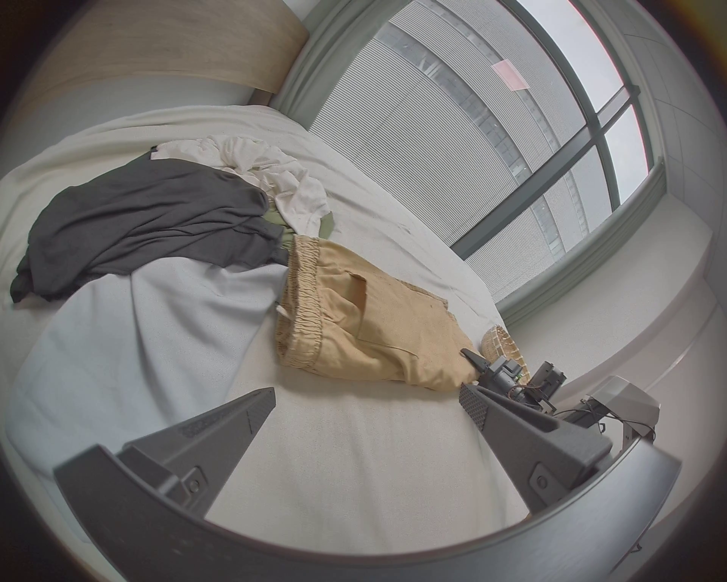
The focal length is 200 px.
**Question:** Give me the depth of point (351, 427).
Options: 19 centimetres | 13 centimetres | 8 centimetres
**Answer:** 19 centimetres

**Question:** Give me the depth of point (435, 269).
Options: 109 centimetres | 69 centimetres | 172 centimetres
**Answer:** 69 centimetres

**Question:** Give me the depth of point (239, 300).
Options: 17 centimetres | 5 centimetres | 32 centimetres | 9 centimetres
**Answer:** 17 centimetres

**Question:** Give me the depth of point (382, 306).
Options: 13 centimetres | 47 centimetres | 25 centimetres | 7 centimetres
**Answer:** 25 centimetres

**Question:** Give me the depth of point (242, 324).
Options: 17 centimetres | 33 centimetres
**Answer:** 17 centimetres

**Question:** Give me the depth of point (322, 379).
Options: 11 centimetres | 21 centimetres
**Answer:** 21 centimetres

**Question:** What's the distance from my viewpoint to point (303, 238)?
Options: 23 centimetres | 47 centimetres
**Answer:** 23 centimetres

